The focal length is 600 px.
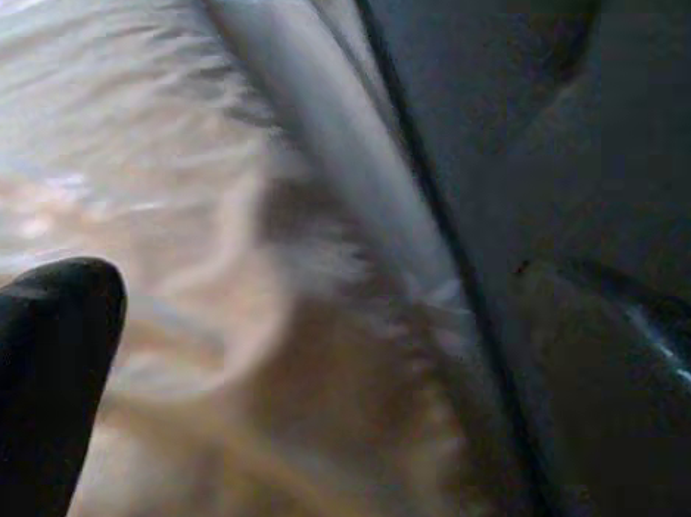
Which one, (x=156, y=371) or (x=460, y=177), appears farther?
(x=460, y=177)

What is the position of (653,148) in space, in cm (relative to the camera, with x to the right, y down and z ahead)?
(9.1, -3.3, 18.1)

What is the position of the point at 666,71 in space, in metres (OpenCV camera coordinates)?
(0.090, -0.053, 0.172)

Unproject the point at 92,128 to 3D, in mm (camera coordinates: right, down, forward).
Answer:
(-130, -67, 299)

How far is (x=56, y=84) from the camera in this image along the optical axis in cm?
33.0

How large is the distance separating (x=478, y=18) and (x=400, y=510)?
233mm

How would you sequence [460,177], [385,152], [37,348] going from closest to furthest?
[37,348], [460,177], [385,152]

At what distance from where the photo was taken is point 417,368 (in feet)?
0.79

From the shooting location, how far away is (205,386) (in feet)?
0.62

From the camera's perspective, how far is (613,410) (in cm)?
7.8

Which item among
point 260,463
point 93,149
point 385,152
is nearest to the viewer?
point 260,463

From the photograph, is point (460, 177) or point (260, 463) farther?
point (460, 177)

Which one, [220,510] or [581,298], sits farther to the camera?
[220,510]

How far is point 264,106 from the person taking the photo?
1.116 feet

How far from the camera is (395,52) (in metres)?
0.47

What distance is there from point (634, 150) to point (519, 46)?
0.09 meters

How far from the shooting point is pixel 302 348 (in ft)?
0.67

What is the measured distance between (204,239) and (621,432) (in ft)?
0.61

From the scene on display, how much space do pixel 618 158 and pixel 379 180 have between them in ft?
0.86

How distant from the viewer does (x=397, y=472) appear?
0.20 metres

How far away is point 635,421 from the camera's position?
0.243 feet

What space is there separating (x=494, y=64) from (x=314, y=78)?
25.7 centimetres

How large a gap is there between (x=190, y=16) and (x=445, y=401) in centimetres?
30.1
